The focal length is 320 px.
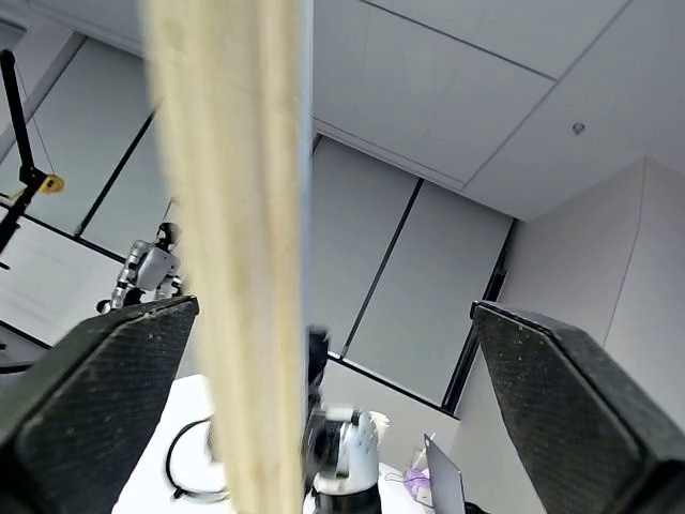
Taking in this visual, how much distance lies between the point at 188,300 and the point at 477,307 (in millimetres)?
84

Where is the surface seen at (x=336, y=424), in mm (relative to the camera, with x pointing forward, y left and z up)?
(302, 6, -134)

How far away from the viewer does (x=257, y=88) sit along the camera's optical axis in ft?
0.28

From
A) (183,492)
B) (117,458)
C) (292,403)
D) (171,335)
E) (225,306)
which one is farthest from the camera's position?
(183,492)

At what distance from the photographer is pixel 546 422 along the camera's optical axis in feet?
0.22

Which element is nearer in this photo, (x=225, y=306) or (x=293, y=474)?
(x=225, y=306)

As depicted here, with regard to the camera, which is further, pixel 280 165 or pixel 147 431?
pixel 280 165

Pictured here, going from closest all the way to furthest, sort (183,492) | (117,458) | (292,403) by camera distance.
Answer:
(117,458) → (292,403) → (183,492)

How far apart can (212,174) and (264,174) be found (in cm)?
1.4

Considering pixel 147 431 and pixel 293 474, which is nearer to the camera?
pixel 147 431

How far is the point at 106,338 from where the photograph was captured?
63 millimetres

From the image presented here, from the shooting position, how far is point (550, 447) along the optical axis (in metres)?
0.06

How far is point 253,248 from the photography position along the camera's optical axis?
10.4 centimetres

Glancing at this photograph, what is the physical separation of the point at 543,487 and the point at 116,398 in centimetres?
8.8

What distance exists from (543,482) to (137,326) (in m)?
0.09

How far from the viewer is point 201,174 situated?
92mm

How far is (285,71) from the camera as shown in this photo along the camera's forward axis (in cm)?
8.7

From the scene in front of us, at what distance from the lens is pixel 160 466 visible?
0.63 m

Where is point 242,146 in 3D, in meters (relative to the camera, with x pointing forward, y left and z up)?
(0.090, 0.028, 0.037)

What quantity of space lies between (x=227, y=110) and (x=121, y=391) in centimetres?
7.2

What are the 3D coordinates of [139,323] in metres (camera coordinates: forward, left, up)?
(0.072, 0.045, -0.010)

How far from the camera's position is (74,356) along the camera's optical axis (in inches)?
2.31

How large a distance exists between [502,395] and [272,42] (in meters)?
0.11
